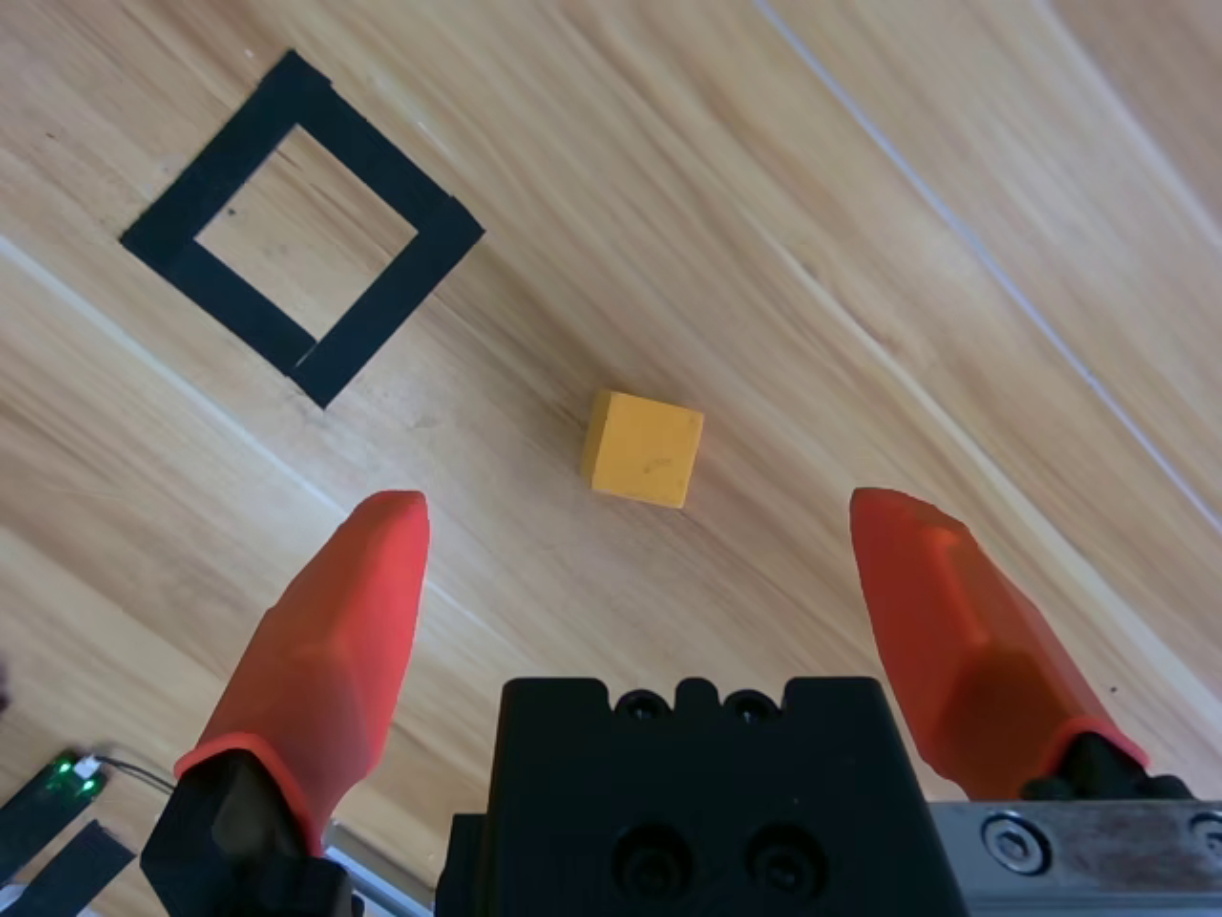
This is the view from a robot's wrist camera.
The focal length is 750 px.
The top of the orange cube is 39 millimetres above the table.
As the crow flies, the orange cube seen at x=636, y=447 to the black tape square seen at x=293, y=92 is 199 millimetres.
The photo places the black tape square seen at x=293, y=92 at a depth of 298 millimetres.
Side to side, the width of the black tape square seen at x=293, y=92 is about 101 millimetres.
